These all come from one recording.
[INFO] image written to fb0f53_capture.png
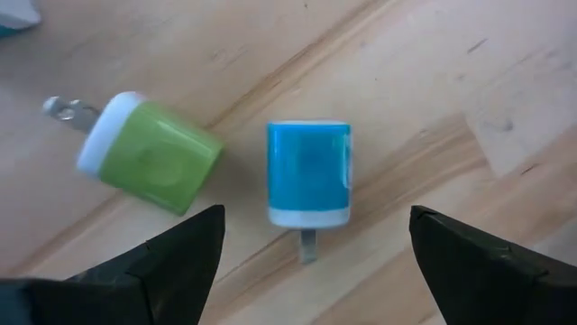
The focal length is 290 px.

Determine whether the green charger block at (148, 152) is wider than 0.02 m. yes
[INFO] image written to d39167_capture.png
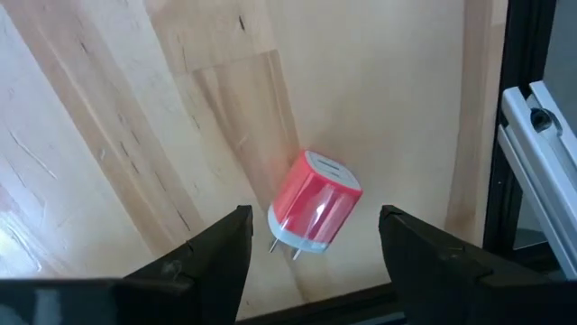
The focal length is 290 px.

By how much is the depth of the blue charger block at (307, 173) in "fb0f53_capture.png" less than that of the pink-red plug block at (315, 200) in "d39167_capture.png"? 0.028 m
